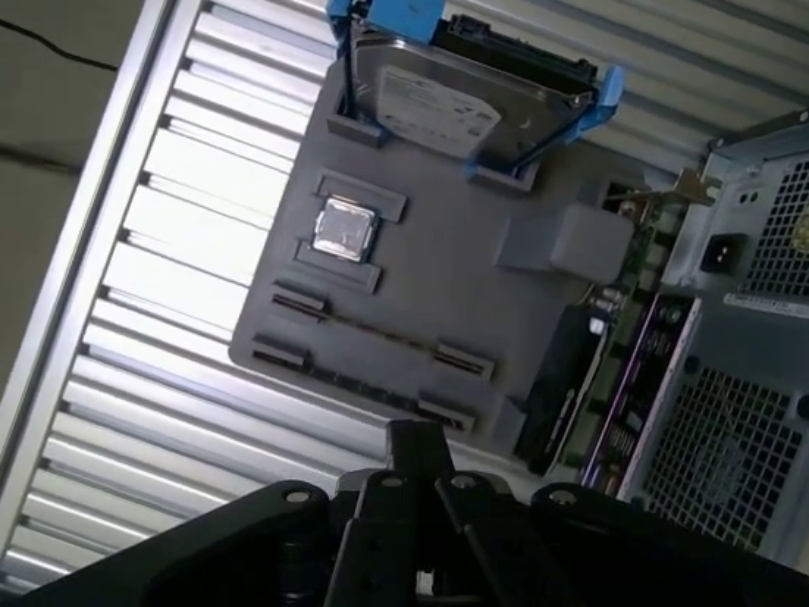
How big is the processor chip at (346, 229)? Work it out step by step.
Real size: about 3.5 cm
Endpoints: (316, 220), (370, 237)
Size in pixels = sqrt((370 - 316)^2 + (237 - 220)^2) = 57 px
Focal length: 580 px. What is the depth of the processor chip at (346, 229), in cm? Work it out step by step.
Distance = focal length * real size / size in pixels = 580 * 3.5 / 57 = 35.6 cm
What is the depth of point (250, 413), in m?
0.38
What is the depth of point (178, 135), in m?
0.38
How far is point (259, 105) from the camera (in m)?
0.38
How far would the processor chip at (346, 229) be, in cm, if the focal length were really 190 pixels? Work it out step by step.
Distance = focal length * real size / size in pixels = 190 * 3.5 / 57 = 11.7 cm
